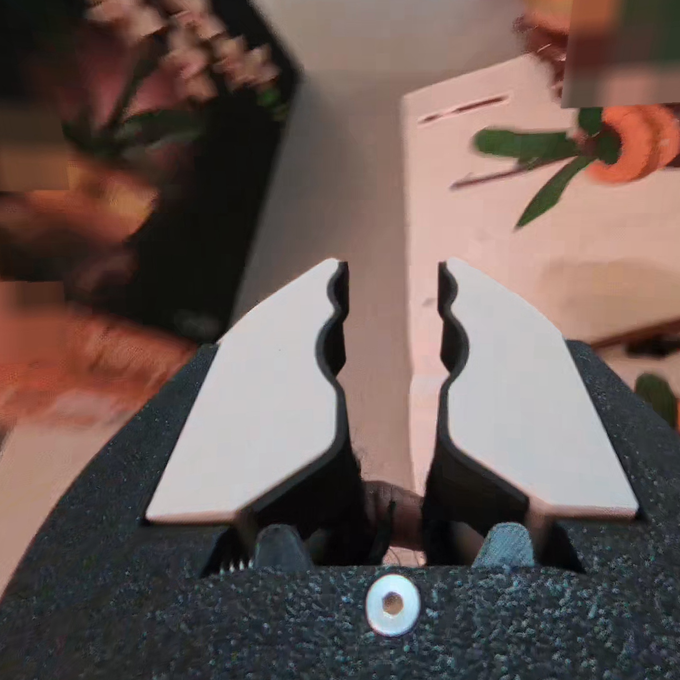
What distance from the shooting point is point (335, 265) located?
0.12 metres

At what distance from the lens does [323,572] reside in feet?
0.19

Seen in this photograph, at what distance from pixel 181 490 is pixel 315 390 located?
0.03 meters

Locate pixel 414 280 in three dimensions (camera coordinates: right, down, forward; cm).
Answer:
(4.4, -3.5, 24.6)

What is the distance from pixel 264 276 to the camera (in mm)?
301

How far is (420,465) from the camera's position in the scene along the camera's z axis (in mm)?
215

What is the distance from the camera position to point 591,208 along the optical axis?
208 millimetres

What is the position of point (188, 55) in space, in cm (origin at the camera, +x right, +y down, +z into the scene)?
(-8.3, -16.2, 24.8)

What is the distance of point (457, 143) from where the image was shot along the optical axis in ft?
0.84

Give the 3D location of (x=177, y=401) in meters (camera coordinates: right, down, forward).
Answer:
(-0.028, 0.010, 0.087)

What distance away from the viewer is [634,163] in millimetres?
201

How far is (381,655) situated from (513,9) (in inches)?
13.79

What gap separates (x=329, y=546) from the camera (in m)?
0.22

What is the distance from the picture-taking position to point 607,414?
0.07 m
